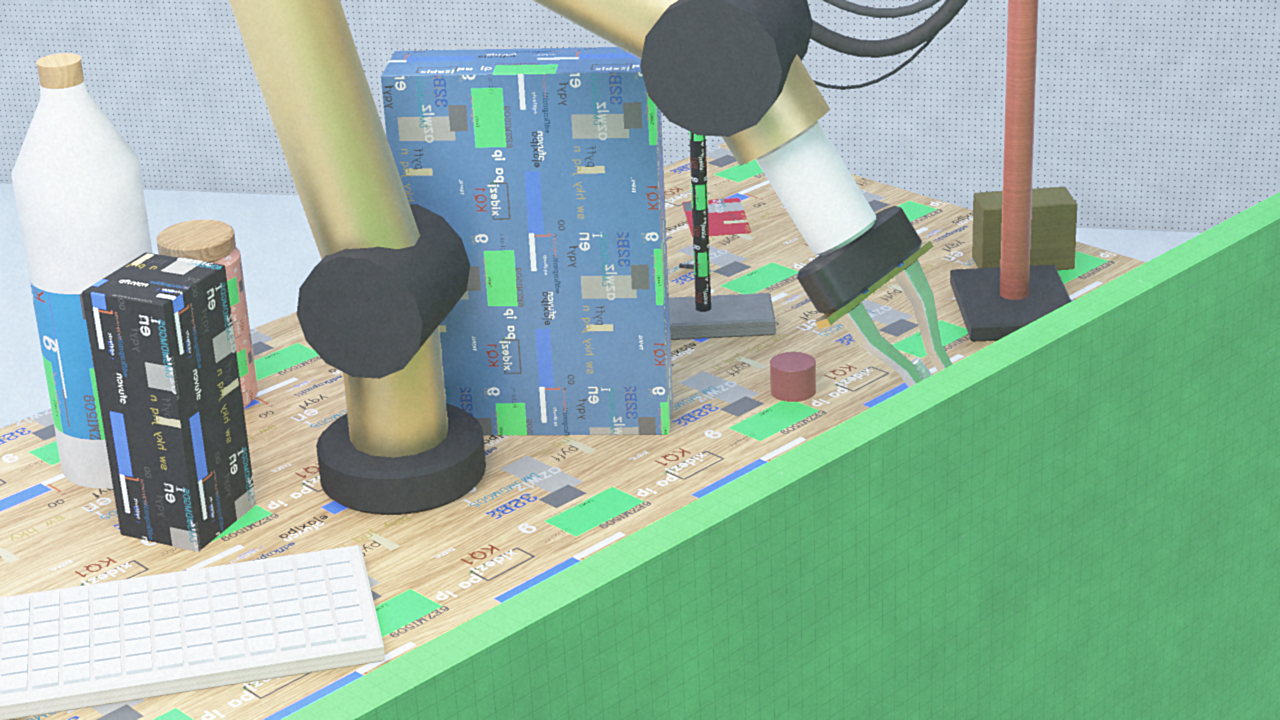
Between the cylinder at 793,376 and the card at 722,217, the one closer to the camera is the cylinder.
The box at 170,399 lies at roughly 5 ft from the camera.
Going straight from the block at 1044,228 to the card at 722,217 covers 1 ft.
Looking through the camera, the block at 1044,228 is about 6 ft away.
The depth of the surface at 523,28 is 14 ft.
The straight-line distance between the cylinder at 793,376 and the surface at 85,117 is 2 ft.
From the camera's viewpoint, the farther of the surface at 85,117 and the surface at 1263,684 is the surface at 85,117.
